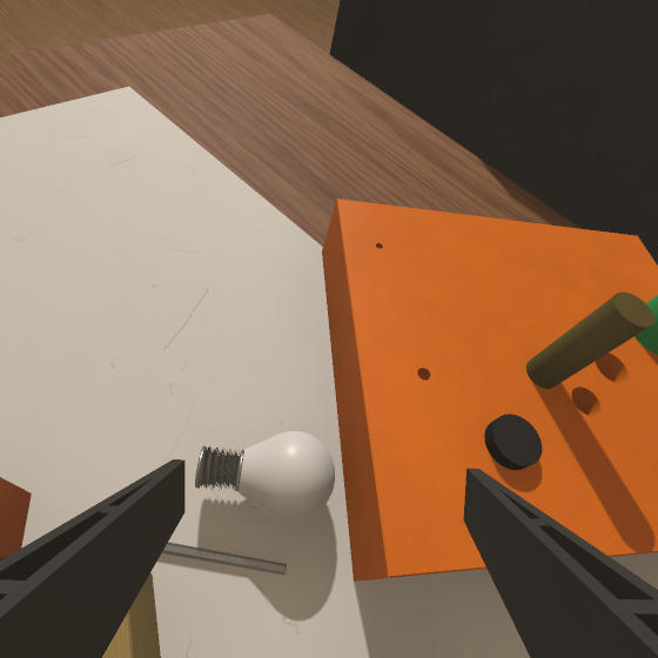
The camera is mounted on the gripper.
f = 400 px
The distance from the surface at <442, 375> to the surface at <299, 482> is 78 millimetres.
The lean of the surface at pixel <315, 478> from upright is 61 deg.
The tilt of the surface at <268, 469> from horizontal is 32 deg.
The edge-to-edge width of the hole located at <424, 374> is 6 millimetres.
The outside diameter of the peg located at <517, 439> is 22 millimetres.
